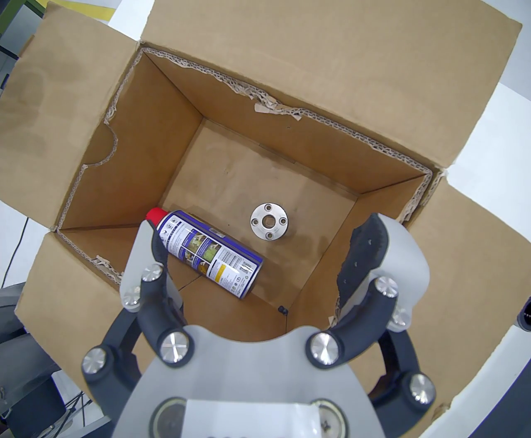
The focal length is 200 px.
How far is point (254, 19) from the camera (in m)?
0.156
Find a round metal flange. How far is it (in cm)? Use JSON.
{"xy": [268, 218], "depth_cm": 30.5}
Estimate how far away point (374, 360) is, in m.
0.145
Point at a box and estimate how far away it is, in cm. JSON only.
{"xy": [338, 113], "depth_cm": 15.1}
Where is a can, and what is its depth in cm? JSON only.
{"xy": [214, 254], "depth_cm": 26.7}
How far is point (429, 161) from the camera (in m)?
0.139
